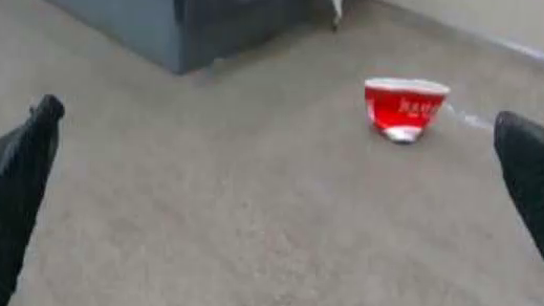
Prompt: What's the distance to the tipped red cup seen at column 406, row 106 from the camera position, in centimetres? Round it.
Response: About 95 cm

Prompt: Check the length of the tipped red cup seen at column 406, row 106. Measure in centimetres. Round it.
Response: About 13 cm

